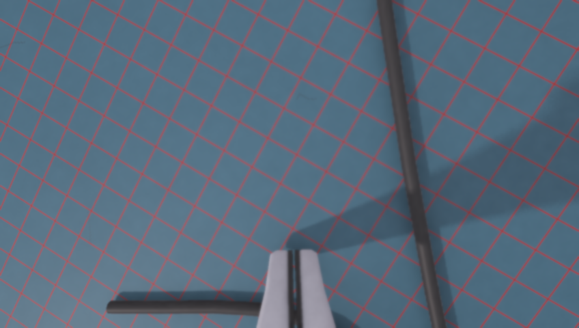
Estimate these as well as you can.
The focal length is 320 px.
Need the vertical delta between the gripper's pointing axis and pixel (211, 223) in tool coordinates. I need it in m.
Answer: Up 0.005 meters
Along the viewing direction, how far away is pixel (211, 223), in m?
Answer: 0.111 meters
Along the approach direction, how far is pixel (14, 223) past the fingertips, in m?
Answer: 0.019 meters
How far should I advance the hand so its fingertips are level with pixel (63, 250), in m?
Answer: 0.012 meters
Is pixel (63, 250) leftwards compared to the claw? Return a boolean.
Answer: True
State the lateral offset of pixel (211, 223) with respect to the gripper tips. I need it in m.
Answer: Left 0.028 meters
